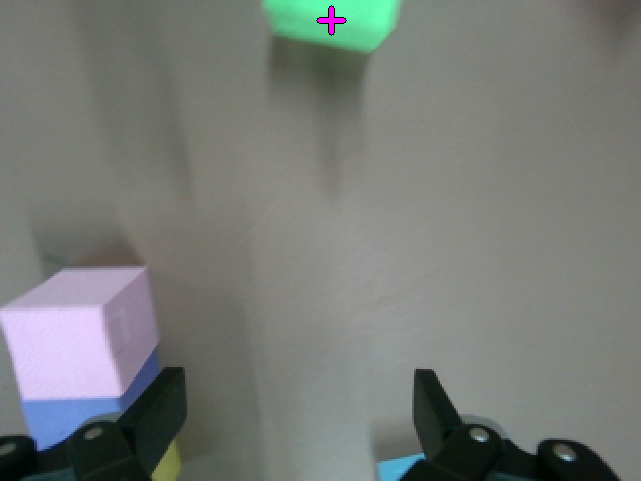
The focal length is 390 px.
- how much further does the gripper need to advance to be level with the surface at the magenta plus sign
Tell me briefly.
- Still 2.9 cm.
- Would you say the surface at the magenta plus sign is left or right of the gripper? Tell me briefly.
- I'm going with right.
